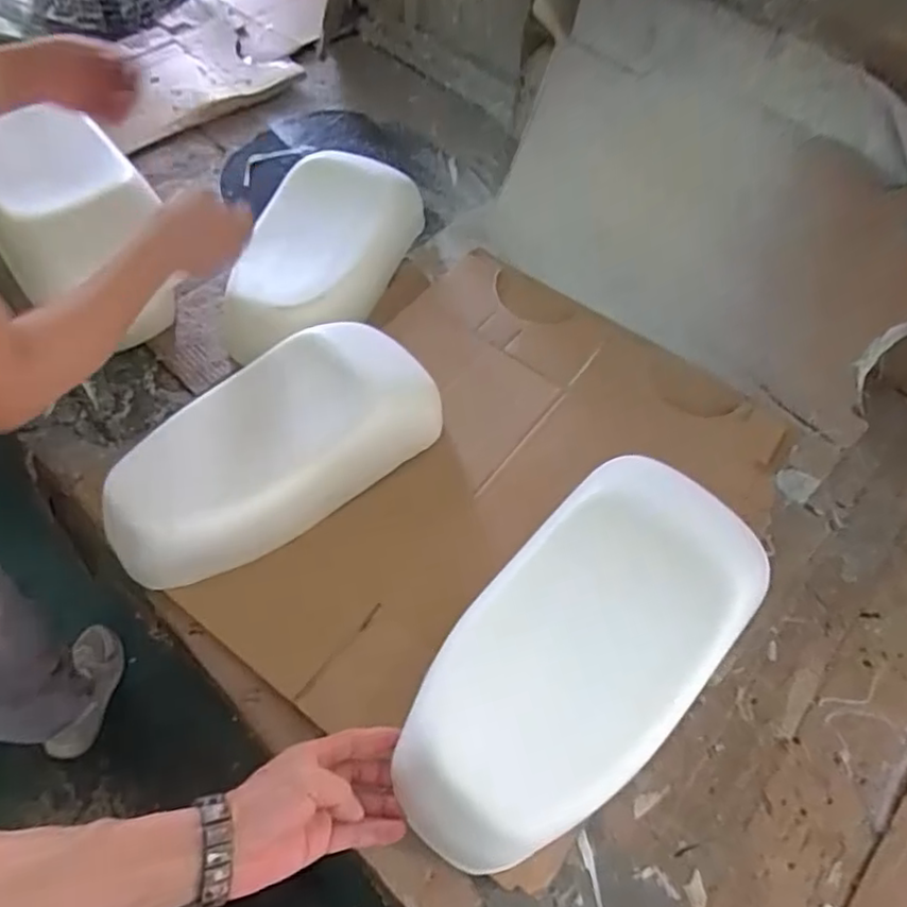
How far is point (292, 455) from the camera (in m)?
0.661
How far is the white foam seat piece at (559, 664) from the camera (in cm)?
52.6
